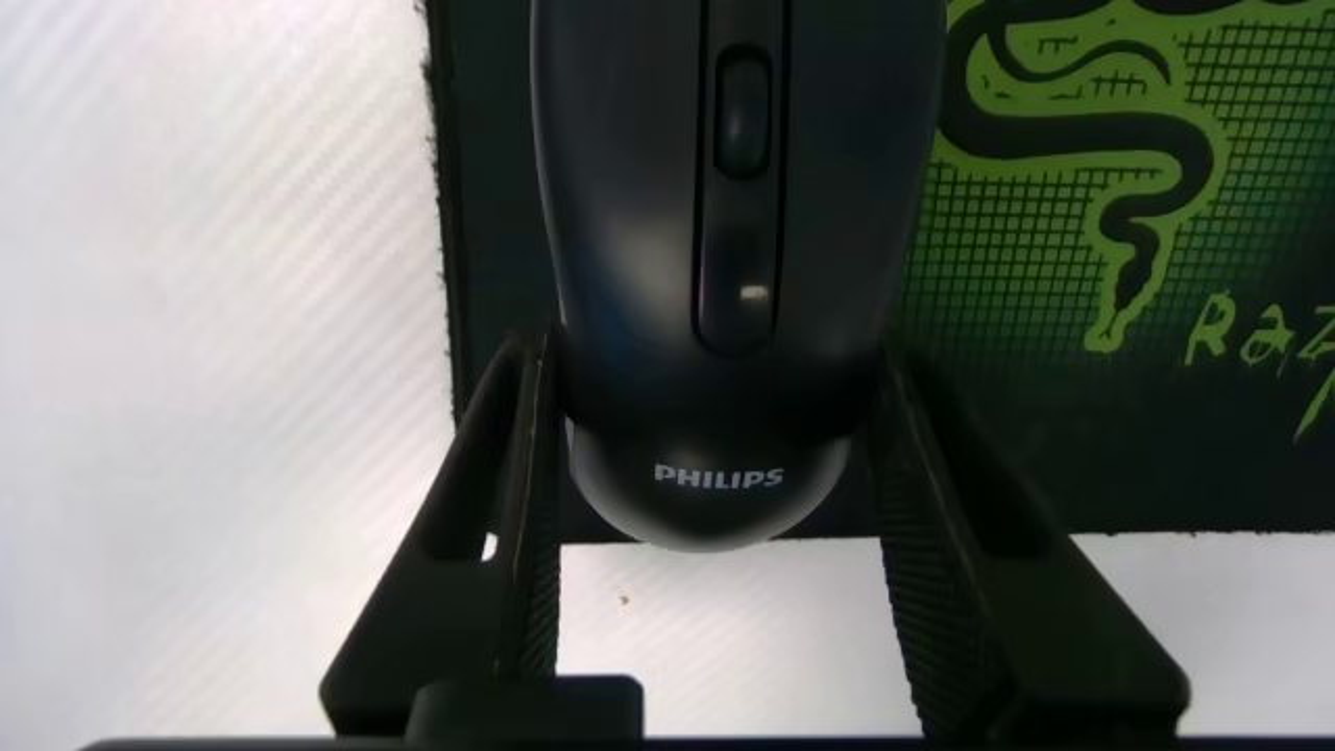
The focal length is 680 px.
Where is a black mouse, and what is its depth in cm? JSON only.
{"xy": [735, 113], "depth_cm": 8.7}
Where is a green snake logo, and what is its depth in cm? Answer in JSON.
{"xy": [1064, 101], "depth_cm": 14.7}
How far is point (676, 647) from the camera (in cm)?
19.3
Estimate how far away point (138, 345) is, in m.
0.15
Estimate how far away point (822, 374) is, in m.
0.10
